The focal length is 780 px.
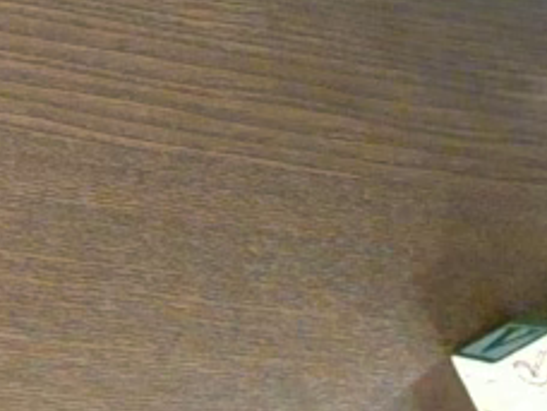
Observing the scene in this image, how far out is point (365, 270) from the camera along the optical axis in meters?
0.312

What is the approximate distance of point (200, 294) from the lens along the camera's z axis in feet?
0.958

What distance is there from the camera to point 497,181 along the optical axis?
1.084ft

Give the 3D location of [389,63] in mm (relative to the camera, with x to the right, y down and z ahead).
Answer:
(43, -55, 322)

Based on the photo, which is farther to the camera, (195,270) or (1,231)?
(195,270)

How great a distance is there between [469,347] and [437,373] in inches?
0.60

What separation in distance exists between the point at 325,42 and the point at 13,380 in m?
0.175

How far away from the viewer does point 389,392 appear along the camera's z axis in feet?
1.016

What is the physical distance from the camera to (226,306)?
295 mm

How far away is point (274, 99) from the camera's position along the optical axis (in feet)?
1.008

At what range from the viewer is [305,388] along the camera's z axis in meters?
0.301

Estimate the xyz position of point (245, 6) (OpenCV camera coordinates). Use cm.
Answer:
(-1.2, -7.7, 30.8)

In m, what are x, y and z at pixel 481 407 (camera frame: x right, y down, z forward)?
(0.072, 0.073, 0.305)

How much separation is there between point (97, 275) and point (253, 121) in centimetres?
8.4

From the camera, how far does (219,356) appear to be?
0.292 m

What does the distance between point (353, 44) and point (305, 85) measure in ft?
0.085

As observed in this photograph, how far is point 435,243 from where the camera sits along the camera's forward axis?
0.321 meters

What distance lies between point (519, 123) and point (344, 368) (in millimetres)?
120

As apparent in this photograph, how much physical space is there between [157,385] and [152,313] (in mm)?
26
